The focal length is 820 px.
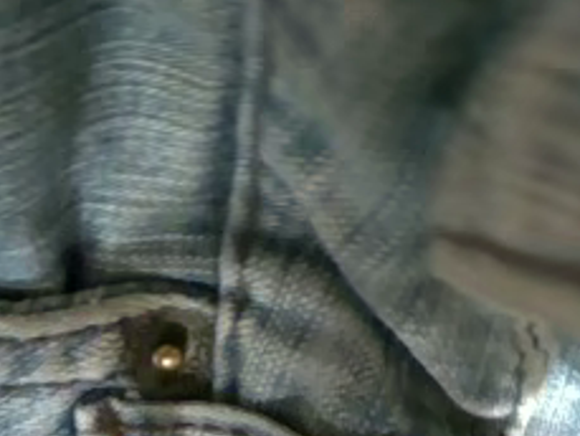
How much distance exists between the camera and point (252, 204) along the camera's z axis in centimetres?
10.0

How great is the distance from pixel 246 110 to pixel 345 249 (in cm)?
2.0

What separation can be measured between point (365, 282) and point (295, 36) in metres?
0.030

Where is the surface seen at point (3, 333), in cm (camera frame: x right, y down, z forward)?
(-3.3, 1.3, 10.3)

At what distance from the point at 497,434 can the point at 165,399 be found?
0.040m

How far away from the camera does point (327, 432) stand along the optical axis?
0.101m

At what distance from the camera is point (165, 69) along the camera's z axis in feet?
0.319

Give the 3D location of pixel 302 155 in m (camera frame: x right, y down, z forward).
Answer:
(0.002, -0.007, 0.098)

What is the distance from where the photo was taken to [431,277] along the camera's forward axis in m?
0.098

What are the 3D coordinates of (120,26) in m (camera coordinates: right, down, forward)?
(-0.018, -0.021, 0.095)

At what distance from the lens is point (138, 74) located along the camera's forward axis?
0.319 feet

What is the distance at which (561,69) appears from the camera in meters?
0.092

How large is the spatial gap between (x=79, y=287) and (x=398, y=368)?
4.0cm

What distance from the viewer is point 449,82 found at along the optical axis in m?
0.095

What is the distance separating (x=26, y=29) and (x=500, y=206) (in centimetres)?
5.6

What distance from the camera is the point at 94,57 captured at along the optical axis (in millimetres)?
96

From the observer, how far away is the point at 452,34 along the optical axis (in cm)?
9.4
